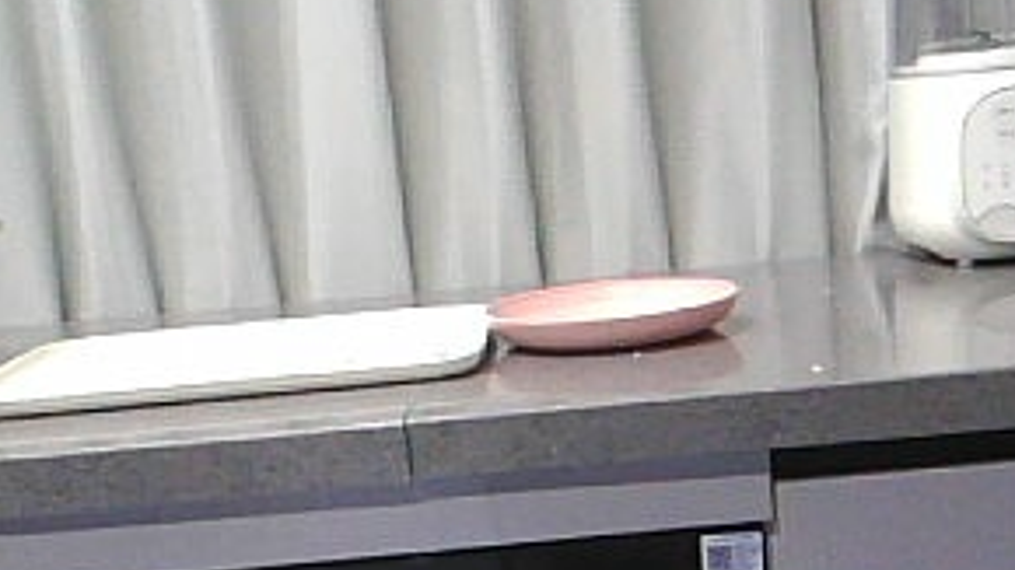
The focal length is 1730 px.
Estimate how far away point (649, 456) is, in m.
1.087
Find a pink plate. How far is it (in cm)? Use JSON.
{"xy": [638, 312], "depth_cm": 124.2}
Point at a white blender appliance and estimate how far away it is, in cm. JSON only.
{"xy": [1013, 159], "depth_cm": 146.3}
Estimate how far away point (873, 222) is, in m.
1.688
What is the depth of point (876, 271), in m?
1.547
